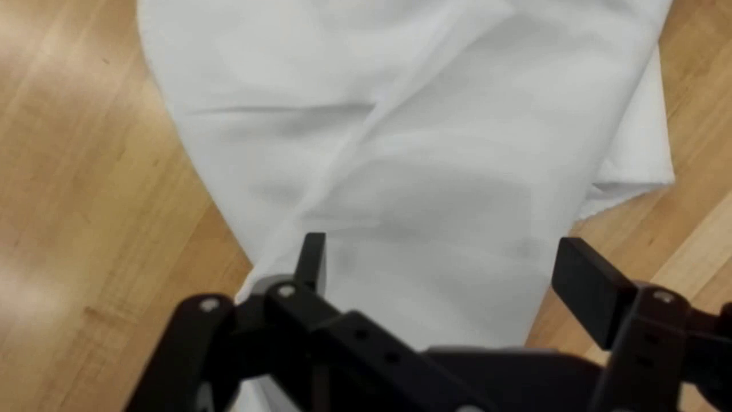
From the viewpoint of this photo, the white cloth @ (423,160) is 167 mm away.
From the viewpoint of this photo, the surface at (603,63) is 162 mm away.
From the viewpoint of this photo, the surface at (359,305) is 189 mm away.
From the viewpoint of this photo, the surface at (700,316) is 114 mm away.
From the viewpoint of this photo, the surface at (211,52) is 176 mm away.
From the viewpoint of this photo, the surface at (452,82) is 165 mm away.
